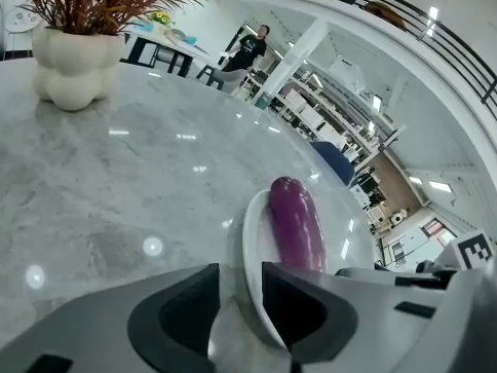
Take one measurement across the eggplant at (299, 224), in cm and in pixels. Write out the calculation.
True size ≈ 5.3 cm
Opposite edges: (273, 231), (318, 220)
Apparent size = sqrt((318 - 273)^2 + (231 - 220)^2) = 46 px
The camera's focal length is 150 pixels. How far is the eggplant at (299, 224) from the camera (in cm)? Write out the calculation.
Depth = focal length * true size / apparent size = 150 * 5.3 / 46 = 17.3 cm
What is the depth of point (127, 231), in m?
0.10
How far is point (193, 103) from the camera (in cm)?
28.5
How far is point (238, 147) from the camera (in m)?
0.27
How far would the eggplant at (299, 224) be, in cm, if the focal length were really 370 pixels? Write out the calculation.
Depth = focal length * true size / apparent size = 370 * 5.3 / 46 = 42.6 cm
